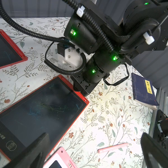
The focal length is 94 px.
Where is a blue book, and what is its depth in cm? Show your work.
Pixel: (143, 89)
Edge pixels: (137, 75), (148, 107)
Apparent span = sqrt((148 - 137)^2 + (107 - 75)^2) = 34 px
True span ≈ 18.8 cm
Depth = focal length * true span / apparent span = 94 * 18.8 / 34 = 52.0 cm
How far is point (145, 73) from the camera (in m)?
0.671
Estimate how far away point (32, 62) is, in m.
0.320
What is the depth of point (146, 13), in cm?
12.1
